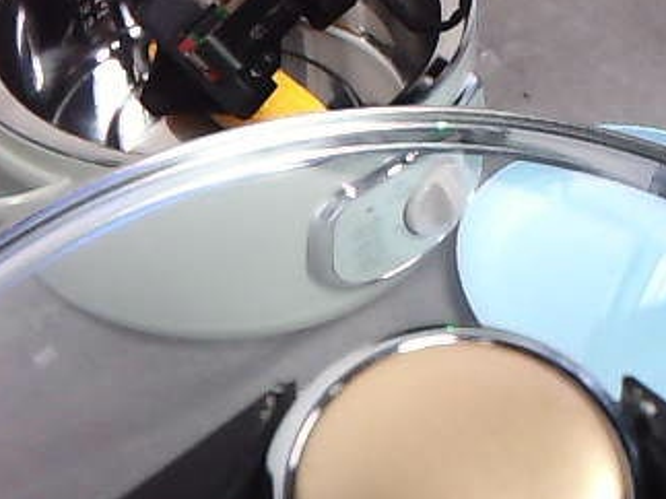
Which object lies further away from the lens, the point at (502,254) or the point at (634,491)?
The point at (502,254).
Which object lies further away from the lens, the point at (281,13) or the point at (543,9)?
The point at (543,9).
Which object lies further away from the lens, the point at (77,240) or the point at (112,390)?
The point at (112,390).
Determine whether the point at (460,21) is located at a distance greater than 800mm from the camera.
No.
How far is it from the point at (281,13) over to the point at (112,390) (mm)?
183mm.
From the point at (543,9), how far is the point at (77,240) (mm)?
521mm.
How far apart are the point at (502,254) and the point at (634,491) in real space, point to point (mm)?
369mm.
